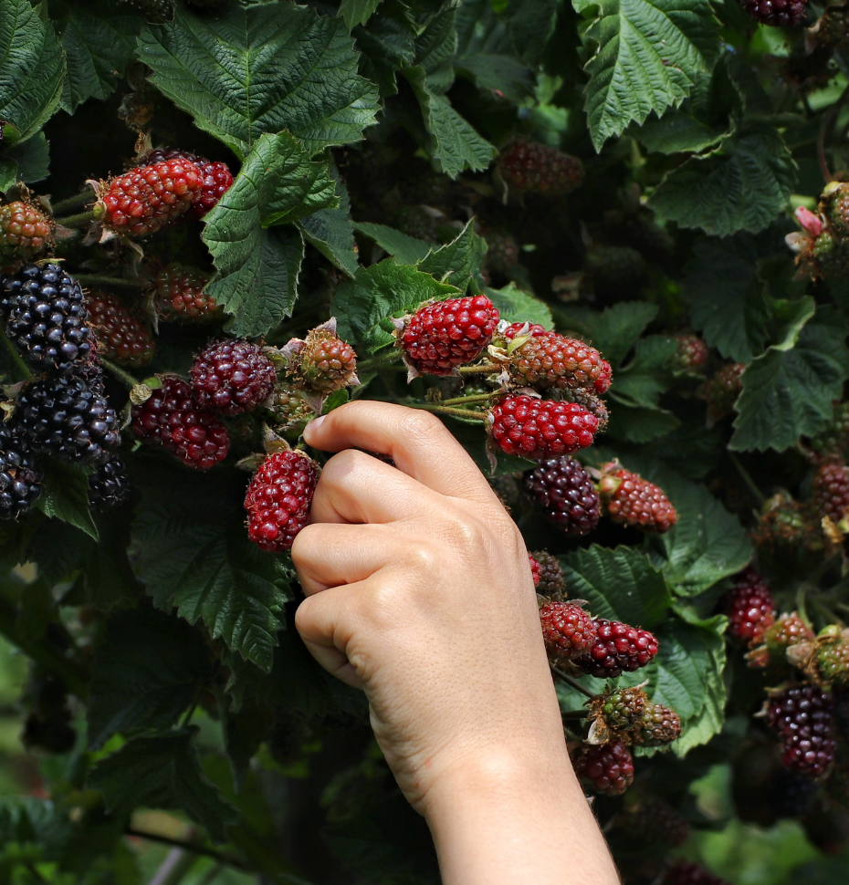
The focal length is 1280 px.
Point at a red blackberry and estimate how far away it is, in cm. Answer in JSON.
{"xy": [540, 427], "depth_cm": 37.9}
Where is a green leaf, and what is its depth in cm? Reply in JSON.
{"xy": [208, 560], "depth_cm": 44.3}
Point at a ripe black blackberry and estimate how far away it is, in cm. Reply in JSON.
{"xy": [68, 420], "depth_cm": 36.7}
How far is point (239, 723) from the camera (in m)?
0.53
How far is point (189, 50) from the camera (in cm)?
43.2
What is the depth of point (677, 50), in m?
0.50
